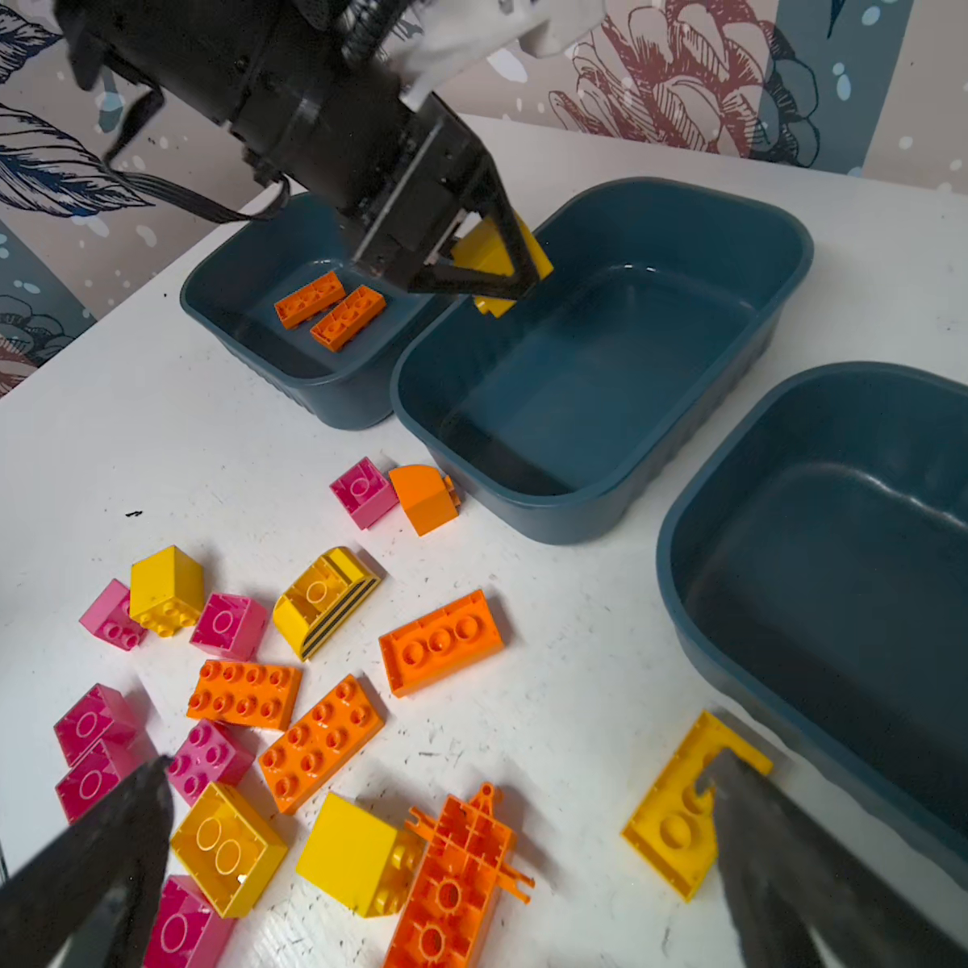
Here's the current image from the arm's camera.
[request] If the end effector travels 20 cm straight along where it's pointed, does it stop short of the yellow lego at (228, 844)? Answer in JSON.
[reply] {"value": false}
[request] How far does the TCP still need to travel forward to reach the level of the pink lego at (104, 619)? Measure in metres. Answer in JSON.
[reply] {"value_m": 0.212}
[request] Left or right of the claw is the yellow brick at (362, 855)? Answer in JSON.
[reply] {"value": "left"}
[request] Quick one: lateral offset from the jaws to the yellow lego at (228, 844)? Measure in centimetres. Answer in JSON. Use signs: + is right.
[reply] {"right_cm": -10.2}
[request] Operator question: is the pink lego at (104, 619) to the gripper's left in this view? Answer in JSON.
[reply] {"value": true}
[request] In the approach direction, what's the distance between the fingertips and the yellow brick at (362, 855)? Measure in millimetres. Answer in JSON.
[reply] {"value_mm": 78}
